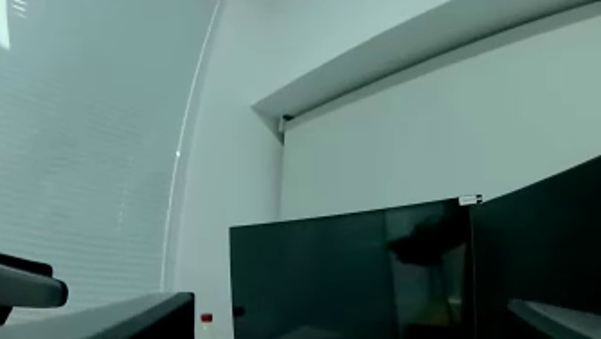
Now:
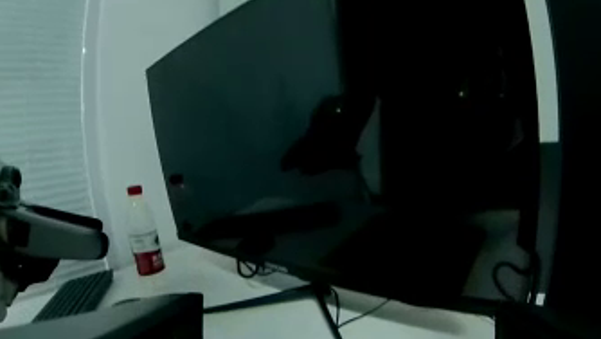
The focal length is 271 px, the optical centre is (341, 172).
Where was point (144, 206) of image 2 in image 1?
[212, 331]
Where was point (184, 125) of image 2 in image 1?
[259, 282]
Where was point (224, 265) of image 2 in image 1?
out of view
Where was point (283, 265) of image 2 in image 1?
out of view
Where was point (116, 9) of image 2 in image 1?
[202, 158]
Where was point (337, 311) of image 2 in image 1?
out of view
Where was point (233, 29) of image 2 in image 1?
[305, 234]
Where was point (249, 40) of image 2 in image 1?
[317, 246]
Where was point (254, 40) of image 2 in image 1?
[321, 248]
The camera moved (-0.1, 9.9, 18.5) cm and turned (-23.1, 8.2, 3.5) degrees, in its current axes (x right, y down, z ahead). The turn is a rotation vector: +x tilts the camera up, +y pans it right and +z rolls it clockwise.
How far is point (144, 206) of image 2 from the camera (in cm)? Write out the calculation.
Same point in image 1: (212, 331)
Lens distortion: too large to triangulate
Estimated depth ≈ 50.0 cm
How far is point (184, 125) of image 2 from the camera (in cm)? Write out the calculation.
Same point in image 1: (259, 282)
Lens distortion: too large to triangulate
Estimated depth ≈ 41.5 cm
